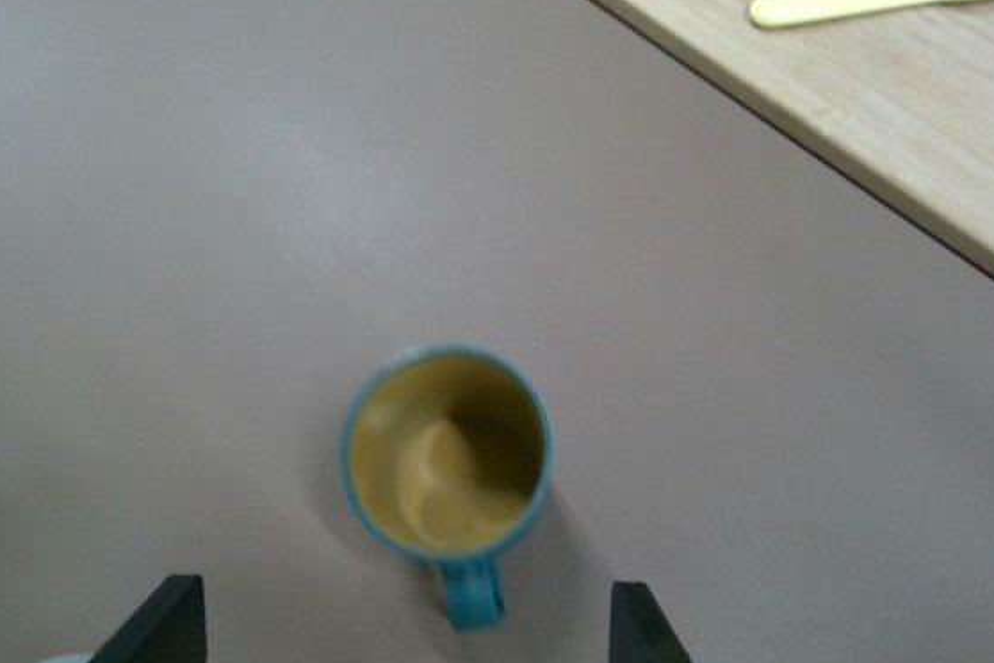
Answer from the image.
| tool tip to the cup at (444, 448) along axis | 0.195 metres |
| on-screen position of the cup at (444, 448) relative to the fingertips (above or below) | above |
